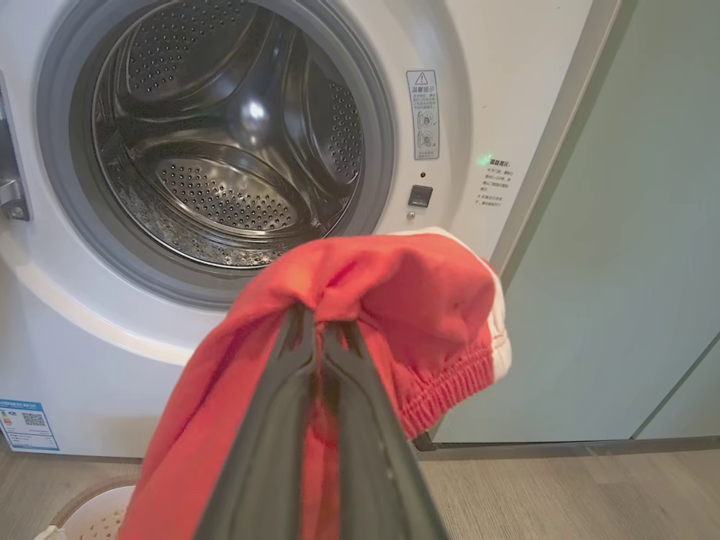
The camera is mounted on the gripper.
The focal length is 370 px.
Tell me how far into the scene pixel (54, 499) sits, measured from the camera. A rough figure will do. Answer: 48 cm.
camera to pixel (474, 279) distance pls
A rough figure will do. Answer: 13 cm.
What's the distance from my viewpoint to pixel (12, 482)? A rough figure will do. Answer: 48 cm.
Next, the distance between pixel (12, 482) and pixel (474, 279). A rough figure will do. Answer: 72 cm.
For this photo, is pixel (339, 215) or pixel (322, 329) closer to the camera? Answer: Pixel (322, 329).
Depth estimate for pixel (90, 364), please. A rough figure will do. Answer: 42 cm.
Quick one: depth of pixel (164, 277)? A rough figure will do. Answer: 40 cm.
